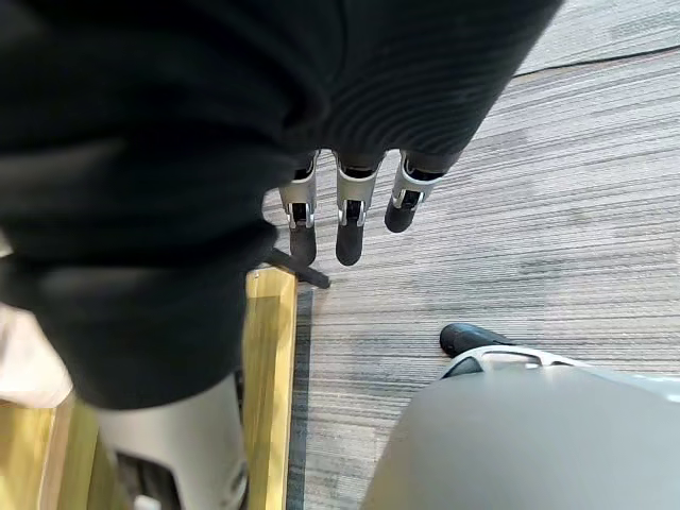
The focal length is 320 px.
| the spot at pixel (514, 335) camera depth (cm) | 50 |
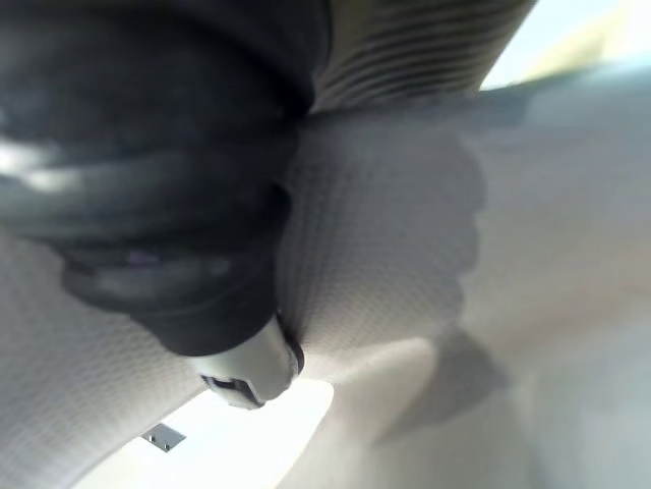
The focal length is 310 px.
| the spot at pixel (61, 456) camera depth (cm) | 12 |
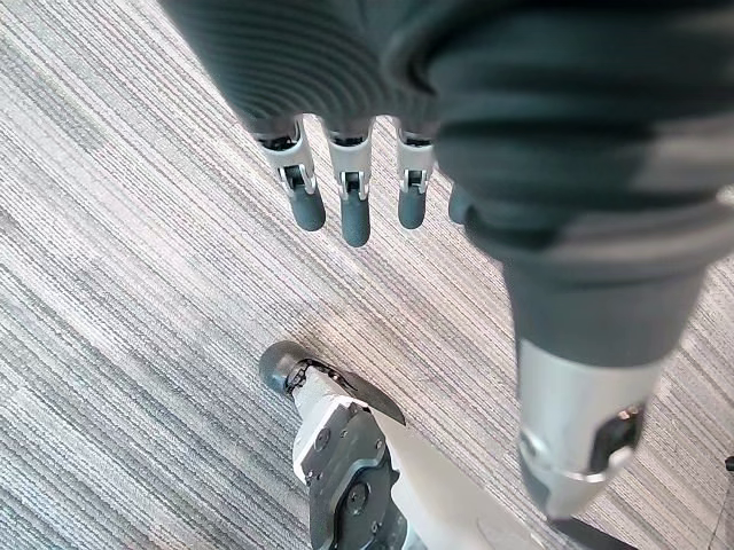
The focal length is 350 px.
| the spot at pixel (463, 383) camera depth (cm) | 46 |
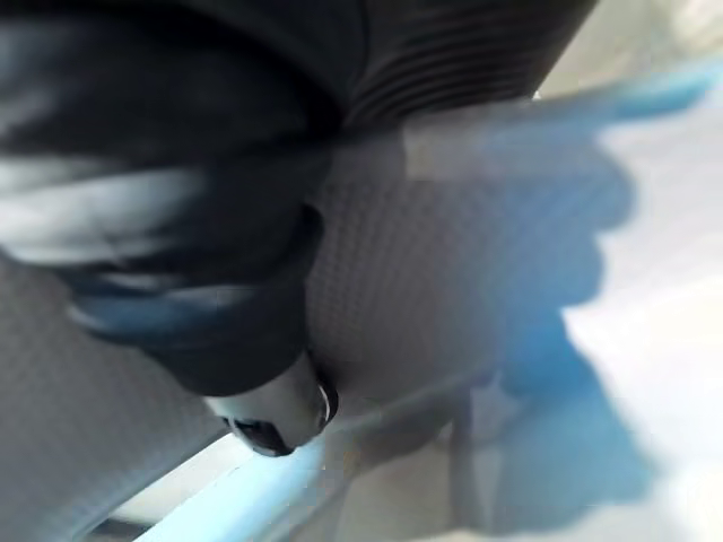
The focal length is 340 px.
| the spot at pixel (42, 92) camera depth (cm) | 3 |
